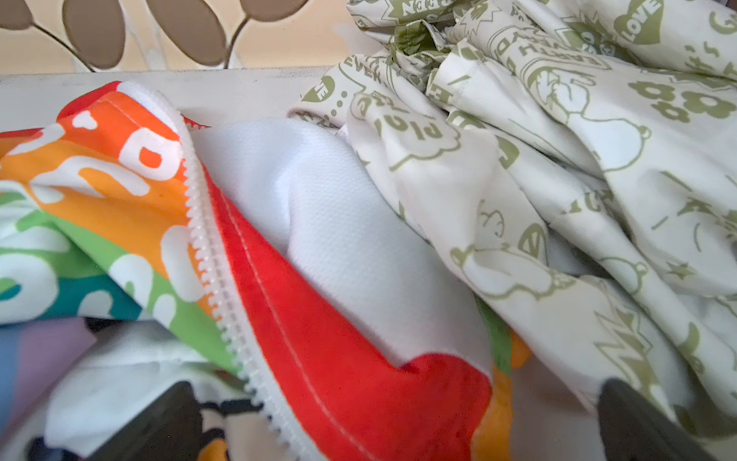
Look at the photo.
Say whether the white green-print cloth at (x=653, y=147) is located less than 0.3 meters from the camera that shot this.
yep
Guess how far pixel (x=628, y=164) is from the lens. Roughly is fine.
0.13 meters
So how far is pixel (x=227, y=351) from the white green-print cloth at (x=653, y=147)? Roughly is fine.
0.15 meters
Is pixel (x=227, y=351) out past 0.27 meters from the camera?
nope
